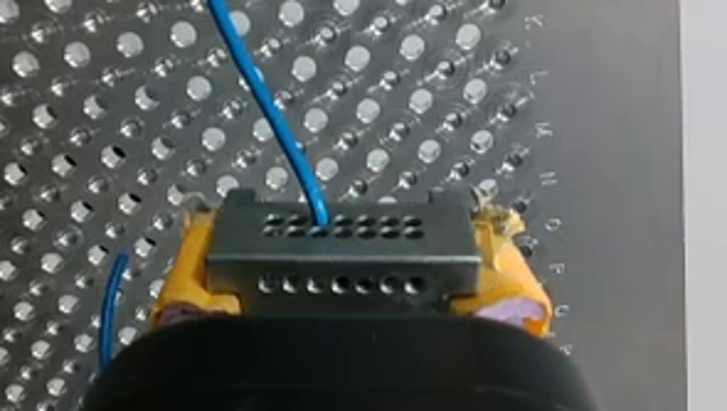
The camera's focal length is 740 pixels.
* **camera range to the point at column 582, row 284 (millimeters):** 336
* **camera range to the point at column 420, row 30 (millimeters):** 292
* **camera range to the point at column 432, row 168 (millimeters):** 315
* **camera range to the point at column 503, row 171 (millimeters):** 315
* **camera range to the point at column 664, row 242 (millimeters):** 327
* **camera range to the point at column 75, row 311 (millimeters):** 317
